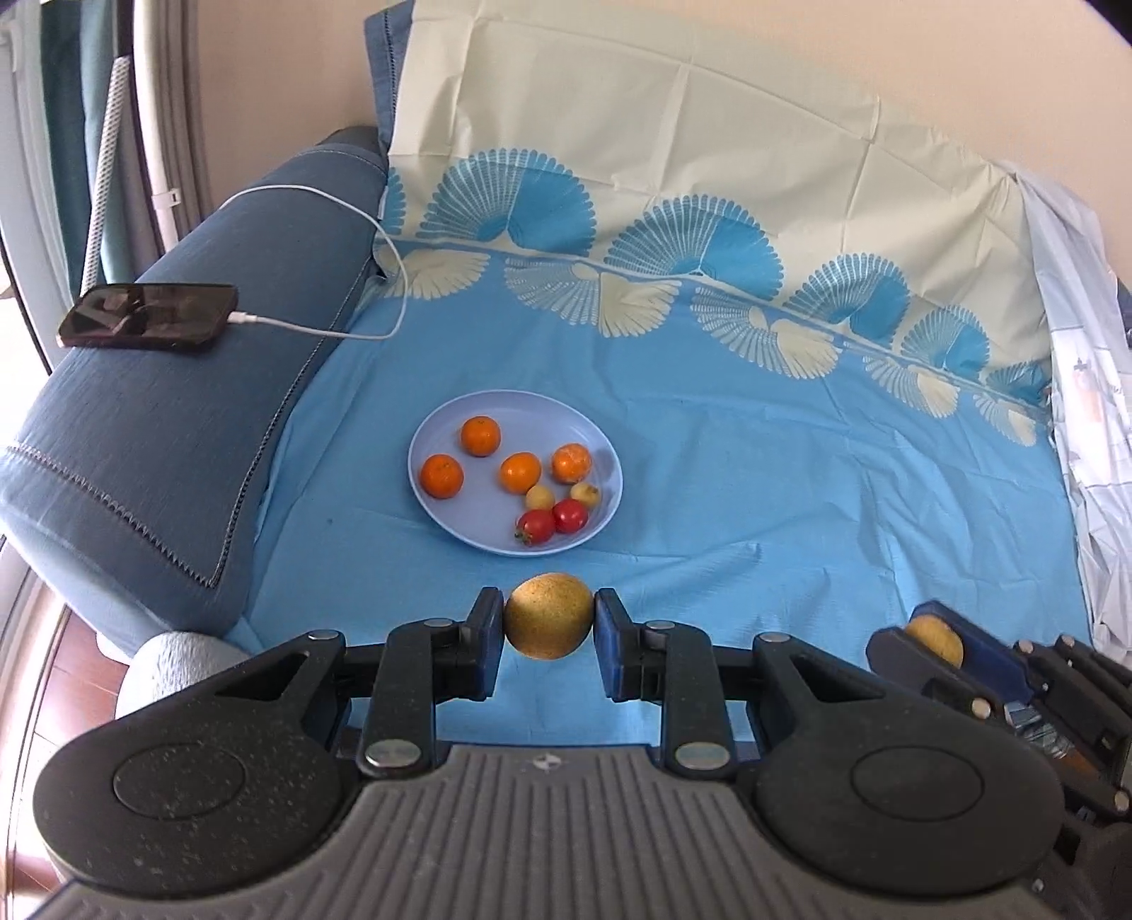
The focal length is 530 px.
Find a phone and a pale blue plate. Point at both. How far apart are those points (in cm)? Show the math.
Phone: pixel (112, 314), depth ≈ 29.6 cm
Pale blue plate: pixel (481, 515), depth ≈ 45.0 cm
Offset across the image ≈ 33.3 cm
Depth offset = 45.0 − 29.6 = 15.4 cm
Total distance = √(offset across the image² + depth offset²) = √(33.3² + 15.4²) = 36.7 cm
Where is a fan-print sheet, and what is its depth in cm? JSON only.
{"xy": [792, 311], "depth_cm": 73.6}
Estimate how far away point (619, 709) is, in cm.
36.1
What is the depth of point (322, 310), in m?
0.508
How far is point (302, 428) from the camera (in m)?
0.477
